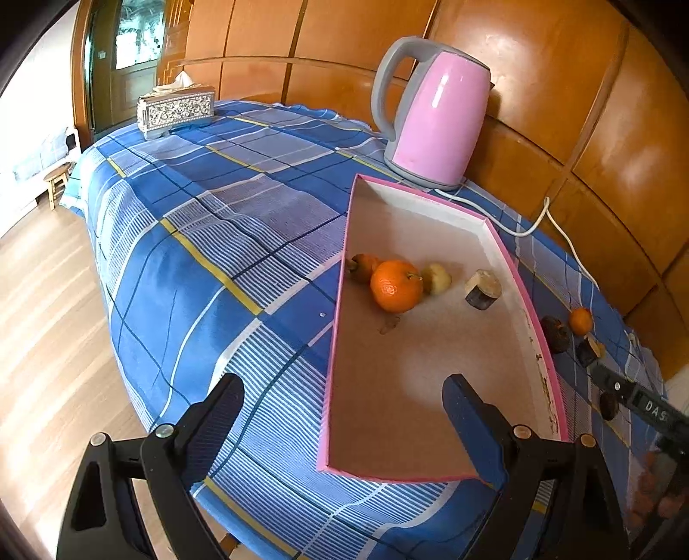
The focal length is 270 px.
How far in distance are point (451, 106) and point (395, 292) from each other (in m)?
0.315

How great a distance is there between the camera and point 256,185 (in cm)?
28.6

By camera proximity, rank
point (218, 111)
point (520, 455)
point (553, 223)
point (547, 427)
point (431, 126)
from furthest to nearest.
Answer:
1. point (218, 111)
2. point (553, 223)
3. point (431, 126)
4. point (547, 427)
5. point (520, 455)

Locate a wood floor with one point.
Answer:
[52, 310]

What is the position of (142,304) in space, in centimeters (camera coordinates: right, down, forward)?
(-18.2, 0.3, 19.0)

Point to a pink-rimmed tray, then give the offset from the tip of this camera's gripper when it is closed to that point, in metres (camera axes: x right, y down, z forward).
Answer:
[431, 366], offset (0.063, 0.012, 0.046)

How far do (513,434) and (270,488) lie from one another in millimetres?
170

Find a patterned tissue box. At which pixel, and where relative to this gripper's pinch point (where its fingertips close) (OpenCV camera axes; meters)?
[177, 110], offset (-0.334, -0.419, 0.221)

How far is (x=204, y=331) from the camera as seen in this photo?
168 millimetres

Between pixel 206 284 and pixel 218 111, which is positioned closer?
pixel 206 284

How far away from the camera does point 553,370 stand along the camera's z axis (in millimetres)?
162

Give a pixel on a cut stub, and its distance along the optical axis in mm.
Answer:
(483,289), 211 mm

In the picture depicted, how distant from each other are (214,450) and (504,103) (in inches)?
25.07

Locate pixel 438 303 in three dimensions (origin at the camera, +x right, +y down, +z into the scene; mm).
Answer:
(82, 3, 216)

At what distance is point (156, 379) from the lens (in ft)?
0.607

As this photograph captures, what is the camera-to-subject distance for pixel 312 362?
16.1cm

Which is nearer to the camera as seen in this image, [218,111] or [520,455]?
[520,455]

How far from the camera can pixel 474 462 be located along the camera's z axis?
70 millimetres

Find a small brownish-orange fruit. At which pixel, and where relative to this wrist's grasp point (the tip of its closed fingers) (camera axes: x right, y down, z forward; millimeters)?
[365,267], offset (18, -60, 70)

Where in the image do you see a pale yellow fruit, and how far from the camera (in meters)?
(436, 279), 0.202 meters

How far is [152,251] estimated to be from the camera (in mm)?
195

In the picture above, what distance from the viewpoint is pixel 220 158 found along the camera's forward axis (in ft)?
1.069

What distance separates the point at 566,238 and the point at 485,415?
56.0 cm
